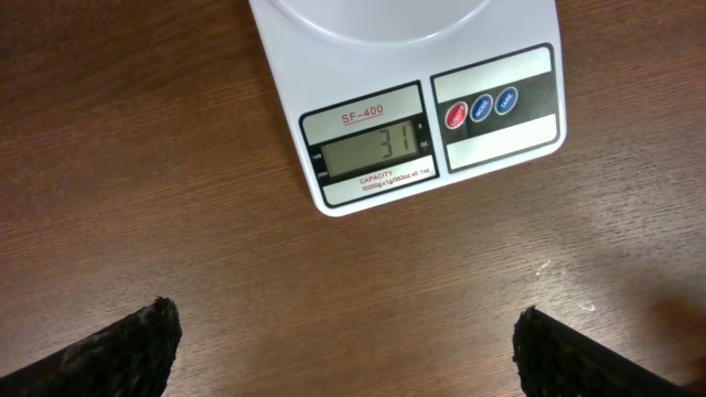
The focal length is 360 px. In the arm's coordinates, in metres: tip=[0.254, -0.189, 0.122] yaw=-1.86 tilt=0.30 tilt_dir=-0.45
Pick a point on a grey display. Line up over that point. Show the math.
Grey display: at (378, 147)
Spot straight below the gripper: (341, 220)
Offset right in the image ≈ 0.020 m
Offset up in the image ≈ 0.046 m
Image right, in the arm's axes = (cos(yaw), sin(yaw)) = (cos(-1.86), sin(-1.86)) = (-0.285, -0.958)
Image up, in the arm's axes = (-sin(yaw), cos(yaw)) = (0.958, -0.285)
Move = offset right × image right + offset up × image up = 0.020 × (-0.285, -0.958) + 0.046 × (0.958, -0.285) = (0.038, -0.032) m
Target = tip + move = (0.254, -0.189) + (0.038, -0.032) = (0.292, -0.221) m
Distance to move = √(0.038² + (-0.032)²) = 0.050 m
Lined up to begin with (within 0.02 m)? 0.050 ≥ 0.02, so no
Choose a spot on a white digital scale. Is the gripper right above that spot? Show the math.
White digital scale: at (420, 81)
Spot straight below the gripper: (341, 220)
Offset right in the image ≈ 0.041 m
Offset up in the image ≈ 0.081 m
Image right, in the arm's axes = (cos(yaw), sin(yaw)) = (cos(-1.86), sin(-1.86)) = (-0.285, -0.958)
Image up, in the arm's axes = (-sin(yaw), cos(yaw)) = (0.958, -0.285)
Move = offset right × image right + offset up × image up = 0.041 × (-0.285, -0.958) + 0.081 × (0.958, -0.285) = (0.066, -0.062) m
Target = tip + move = (0.254, -0.189) + (0.066, -0.062) = (0.320, -0.251) m
Distance to move = √(0.066² + (-0.062)²) = 0.091 m
Lined up (within 0.02 m)? 0.091 ≥ 0.02, so no
